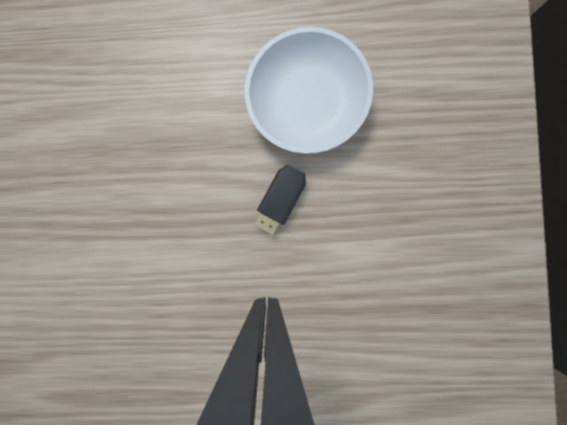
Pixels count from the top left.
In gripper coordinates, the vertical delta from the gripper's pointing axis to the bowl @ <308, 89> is 2.3 in up.
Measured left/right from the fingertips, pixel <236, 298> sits 1.0 in left.
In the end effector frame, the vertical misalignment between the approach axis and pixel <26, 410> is 5.3 in down.
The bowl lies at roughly 8.1 in from the camera.
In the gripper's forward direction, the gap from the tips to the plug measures 3.6 in.
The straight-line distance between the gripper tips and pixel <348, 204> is 4.2 in.
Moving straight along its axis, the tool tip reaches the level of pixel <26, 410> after 1.2 in.
